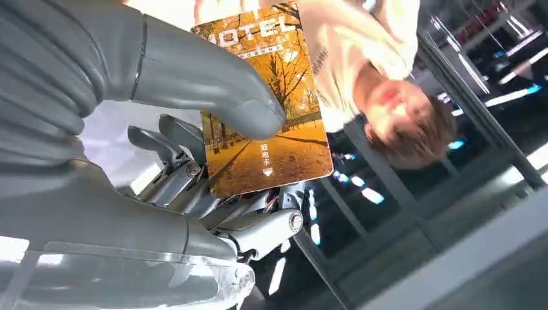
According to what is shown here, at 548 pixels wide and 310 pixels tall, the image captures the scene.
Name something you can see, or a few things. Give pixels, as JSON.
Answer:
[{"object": "glossy rectangular card", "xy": [297, 97]}]

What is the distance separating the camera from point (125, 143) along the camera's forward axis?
2332 mm
